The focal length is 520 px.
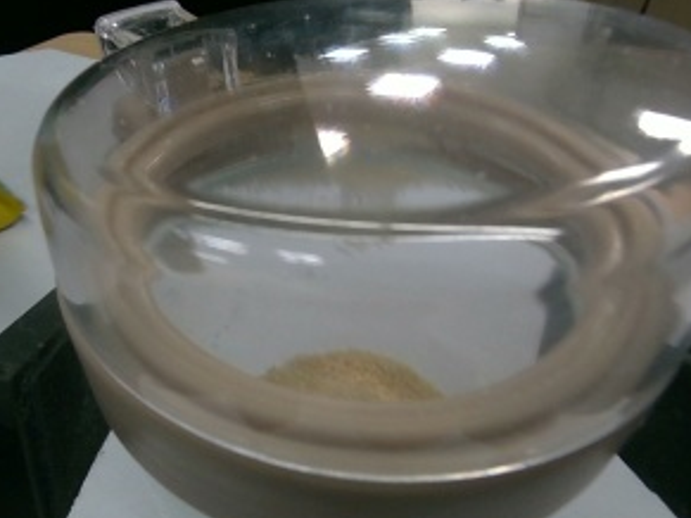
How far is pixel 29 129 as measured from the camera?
36.0cm

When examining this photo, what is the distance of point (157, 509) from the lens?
164mm

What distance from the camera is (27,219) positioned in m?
0.279

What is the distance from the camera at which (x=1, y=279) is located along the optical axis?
0.800ft

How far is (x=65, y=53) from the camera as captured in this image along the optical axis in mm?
474

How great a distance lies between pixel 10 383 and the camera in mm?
60

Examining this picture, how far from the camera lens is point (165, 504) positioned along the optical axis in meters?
0.165

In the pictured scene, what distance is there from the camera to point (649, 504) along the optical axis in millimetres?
169

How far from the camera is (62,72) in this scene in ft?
1.435
